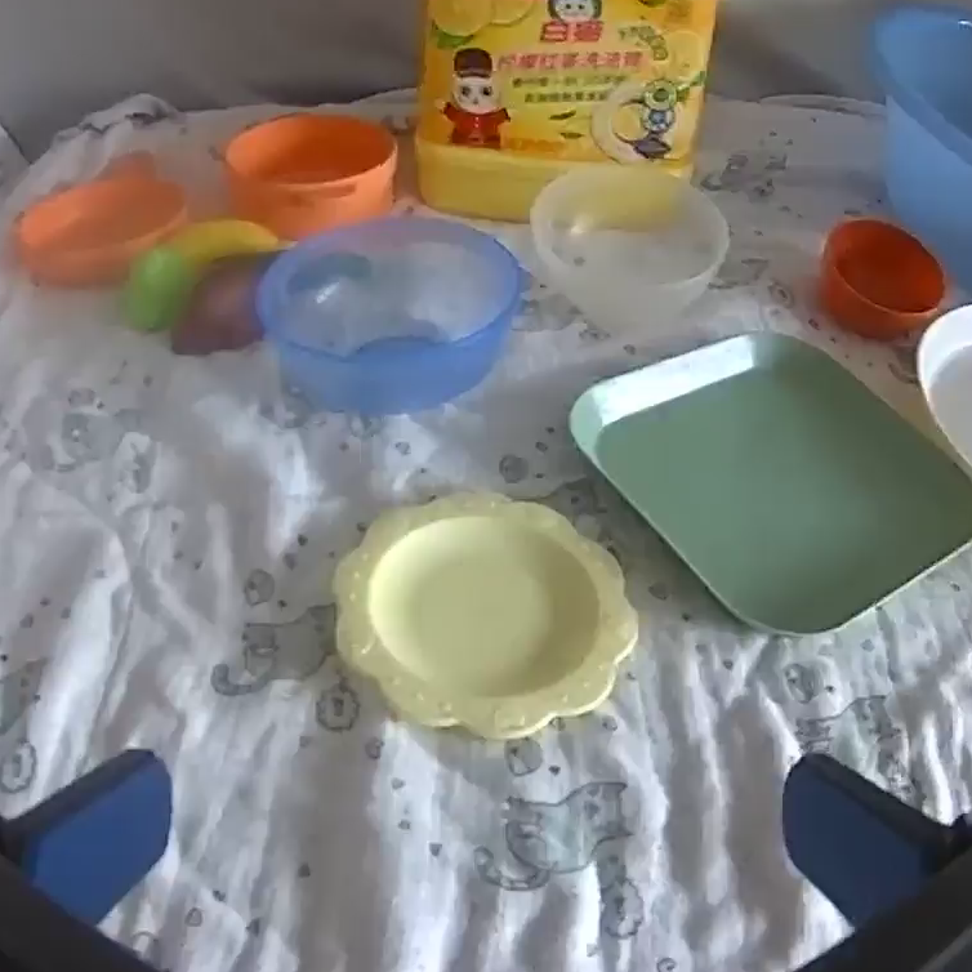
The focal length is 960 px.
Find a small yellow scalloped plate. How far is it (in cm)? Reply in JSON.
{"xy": [486, 612], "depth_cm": 31.6}
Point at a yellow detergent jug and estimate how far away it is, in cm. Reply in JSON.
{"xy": [574, 10], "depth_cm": 41.1}
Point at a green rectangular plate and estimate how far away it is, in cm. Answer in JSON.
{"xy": [774, 477], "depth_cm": 37.0}
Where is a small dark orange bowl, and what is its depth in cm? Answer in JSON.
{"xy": [883, 277], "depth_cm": 44.8}
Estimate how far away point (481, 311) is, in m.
0.415
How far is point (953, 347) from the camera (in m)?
0.436
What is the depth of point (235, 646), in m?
0.307
